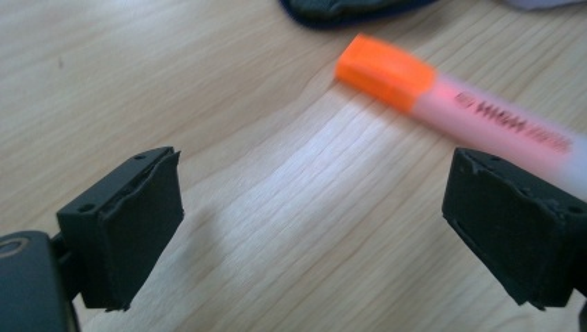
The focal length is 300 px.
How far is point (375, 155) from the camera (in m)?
0.130
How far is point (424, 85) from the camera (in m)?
0.130
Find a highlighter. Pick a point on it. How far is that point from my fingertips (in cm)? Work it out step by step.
Where the fingertips would meet: at (320, 171), depth ~ 11.2 cm
Highlighter: at (458, 109), depth ~ 12.6 cm
Forward = object depth - fingertip depth = 12.6 - 11.2 = 1.4 cm
Right of the fingertips ~ 6.0 cm
Down from the fingertips ~ -2.6 cm
Total distance = sqrt(forward**2 + right**2 + down**2) = sqrt(1.4**2 + 6.0**2 + (-2.6)**2) = 6.7 cm
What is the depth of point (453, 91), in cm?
12.9
